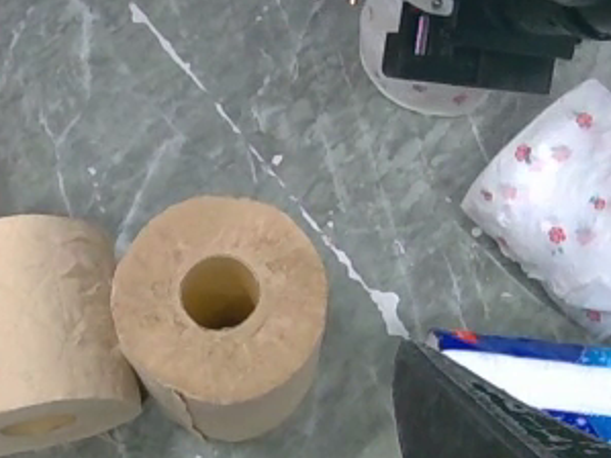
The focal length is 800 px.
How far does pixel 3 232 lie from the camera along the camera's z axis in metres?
0.414

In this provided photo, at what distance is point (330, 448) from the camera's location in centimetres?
48.1

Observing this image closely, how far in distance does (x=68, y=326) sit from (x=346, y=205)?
0.218 metres

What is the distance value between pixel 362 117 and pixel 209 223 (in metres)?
0.195

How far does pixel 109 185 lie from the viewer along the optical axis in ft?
1.788

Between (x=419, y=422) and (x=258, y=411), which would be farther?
(x=258, y=411)

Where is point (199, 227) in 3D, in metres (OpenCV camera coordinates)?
(-0.057, -0.001, 0.420)

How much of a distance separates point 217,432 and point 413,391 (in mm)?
335

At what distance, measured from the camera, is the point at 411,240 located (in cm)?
54.0

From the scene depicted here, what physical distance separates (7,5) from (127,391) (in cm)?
34.5

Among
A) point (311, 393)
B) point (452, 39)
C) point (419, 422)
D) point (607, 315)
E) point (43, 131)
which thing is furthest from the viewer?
point (43, 131)

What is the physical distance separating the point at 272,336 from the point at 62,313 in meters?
0.110

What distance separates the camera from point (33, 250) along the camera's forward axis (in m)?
0.414

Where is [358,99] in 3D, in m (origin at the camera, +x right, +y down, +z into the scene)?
(0.036, -0.092, 0.583)

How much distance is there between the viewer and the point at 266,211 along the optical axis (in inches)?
16.76

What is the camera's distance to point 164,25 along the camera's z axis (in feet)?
1.973

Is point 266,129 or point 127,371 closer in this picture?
point 127,371

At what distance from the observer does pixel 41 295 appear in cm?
40.4

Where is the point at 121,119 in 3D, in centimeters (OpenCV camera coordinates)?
(-13.2, -7.8, 56.6)

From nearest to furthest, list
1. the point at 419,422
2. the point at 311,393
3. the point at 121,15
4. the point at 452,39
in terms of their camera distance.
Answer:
the point at 419,422 → the point at 452,39 → the point at 311,393 → the point at 121,15

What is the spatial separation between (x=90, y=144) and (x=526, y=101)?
31.0 cm

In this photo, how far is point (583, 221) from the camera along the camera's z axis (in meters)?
0.451

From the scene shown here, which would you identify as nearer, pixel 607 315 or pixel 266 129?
pixel 607 315
